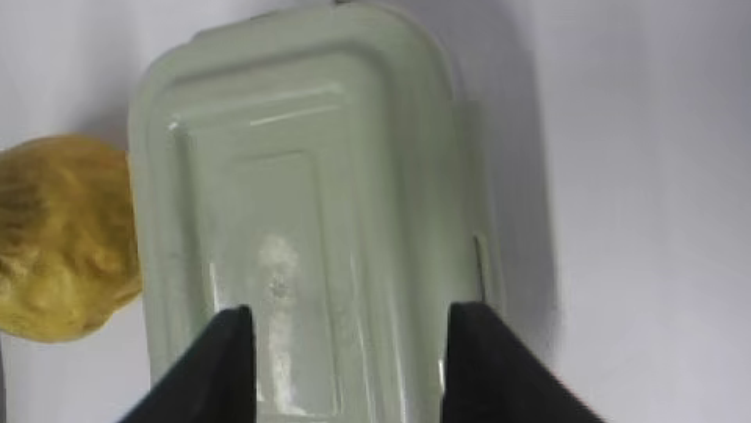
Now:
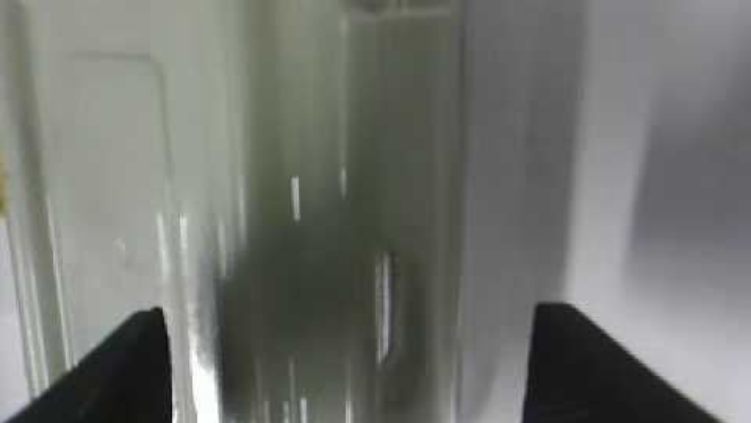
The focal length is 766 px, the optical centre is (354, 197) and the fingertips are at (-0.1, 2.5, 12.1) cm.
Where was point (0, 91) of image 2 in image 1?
[169, 196]
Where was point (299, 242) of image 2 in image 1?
[426, 242]
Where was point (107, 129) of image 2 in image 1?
[268, 200]
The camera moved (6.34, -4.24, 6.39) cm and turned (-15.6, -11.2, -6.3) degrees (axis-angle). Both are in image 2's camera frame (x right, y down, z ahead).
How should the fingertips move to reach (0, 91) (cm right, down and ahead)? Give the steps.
Match in image 1: (169, 196)
Lens distortion: small
With the camera's turn undone = (169, 196) rotated by (15.6, 11.2, 6.3) degrees = (331, -28)
Parallax in x = 331 - 0 = 331 px
Pixels from centre = 331 - 354 = -23 px
Depth = (focal length * move right - pixels from centre * move ahead) / parallax = (766 * 6.34 - (-23) * 6.39) / 331 = (4856.44 - (-146.97)) / 331 = 5003.41 / 331 = 15.1 cm
Right of the camera = (x - centre x) * depth / focal length = (0 - 354) * 15.1 / 766 = -7.0 cm
Down from the camera = (y - centre y) * depth / focal length = (91 - 197) * 15.1 / 766 = -2.1 cm
Offset = (right, down, depth) - fingertips = (-7.0, -2.1, 15.1) - (-0.1, 2.5, 12.1) = (-6.9, -4.6, 3.0) cm
Would the fingertips close on that exact spot? no
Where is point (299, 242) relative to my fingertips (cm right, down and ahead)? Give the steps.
Match in image 1: (426, 242)
Lens distortion: small
With the camera's turn undone = (426, 242) rotated by (15.6, 11.2, 6.3) degrees = (592, 45)
Parallax in x = 592 - 299 = 293 px
Pixels from centre = 592 - 354 = 238 px
Depth = (focal length * move right - pixels from centre * move ahead) / parallax = (766 * 6.34 - 238 * 6.39) / 293 = (4856.44 - 1520.82) / 293 = 3335.62 / 293 = 11.4 cm
Right of the camera = (x - centre x) * depth / focal length = (299 - 354) * 11.4 / 766 = -0.8 cm
Down from the camera = (y - centre y) * depth / focal length = (242 - 197) * 11.4 / 766 = 0.7 cm
Offset = (right, down, depth) - fingertips = (-0.8, 0.7, 11.4) - (-0.1, 2.5, 12.1) = (-0.7, -1.8, -0.7) cm
Would the fingertips close on that exact spot? no
